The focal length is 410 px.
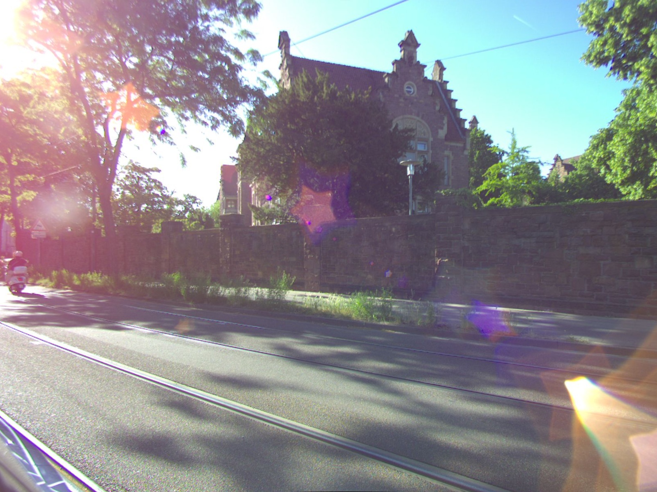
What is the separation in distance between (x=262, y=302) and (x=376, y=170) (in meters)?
9.07

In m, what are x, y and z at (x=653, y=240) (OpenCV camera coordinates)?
(6.28, -0.09, 7.62)

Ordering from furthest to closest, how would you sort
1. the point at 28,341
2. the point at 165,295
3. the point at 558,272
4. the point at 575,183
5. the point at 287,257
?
the point at 575,183 → the point at 287,257 → the point at 165,295 → the point at 558,272 → the point at 28,341

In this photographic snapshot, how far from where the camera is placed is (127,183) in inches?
1718

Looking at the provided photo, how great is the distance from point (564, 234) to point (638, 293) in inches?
69.0

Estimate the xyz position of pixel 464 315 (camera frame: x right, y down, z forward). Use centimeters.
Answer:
(290, 144, 858)

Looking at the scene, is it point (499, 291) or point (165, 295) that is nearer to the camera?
point (499, 291)

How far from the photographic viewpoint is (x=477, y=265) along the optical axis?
990 cm

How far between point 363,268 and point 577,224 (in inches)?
227

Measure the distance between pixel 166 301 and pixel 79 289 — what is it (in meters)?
7.15

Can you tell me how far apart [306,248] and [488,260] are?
19.9 feet

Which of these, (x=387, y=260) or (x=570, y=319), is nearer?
(x=570, y=319)

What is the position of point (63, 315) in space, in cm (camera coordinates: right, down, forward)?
(-666, 170, 1064)

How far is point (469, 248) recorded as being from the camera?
1007cm

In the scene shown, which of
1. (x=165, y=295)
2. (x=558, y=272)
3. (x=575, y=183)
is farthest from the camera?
(x=575, y=183)

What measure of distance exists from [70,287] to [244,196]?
51.4 meters

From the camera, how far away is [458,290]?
10089mm

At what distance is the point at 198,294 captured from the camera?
11.8 metres

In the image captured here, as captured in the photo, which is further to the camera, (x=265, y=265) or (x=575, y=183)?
(x=575, y=183)

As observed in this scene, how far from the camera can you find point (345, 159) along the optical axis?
1834cm

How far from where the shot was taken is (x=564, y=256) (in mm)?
8646

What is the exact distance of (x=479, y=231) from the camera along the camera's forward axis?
9.86 m

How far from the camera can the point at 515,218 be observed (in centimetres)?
930
